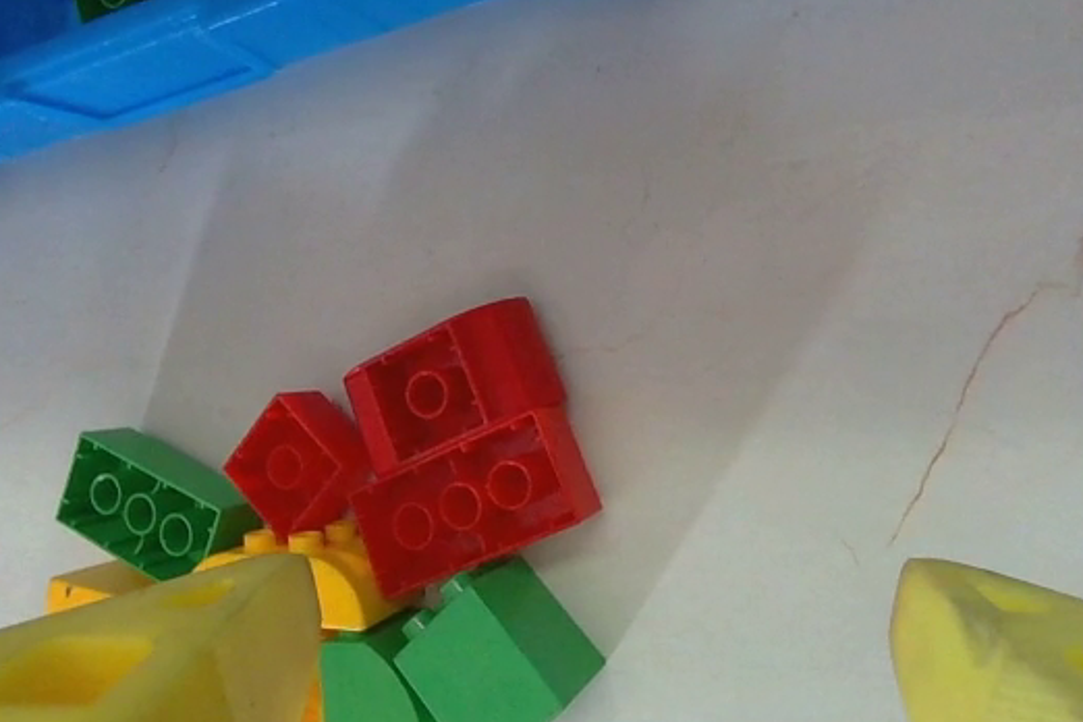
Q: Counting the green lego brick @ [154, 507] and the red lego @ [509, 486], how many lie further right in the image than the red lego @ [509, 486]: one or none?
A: None.
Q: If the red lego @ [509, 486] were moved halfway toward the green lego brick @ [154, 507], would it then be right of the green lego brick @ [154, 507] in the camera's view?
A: Yes.
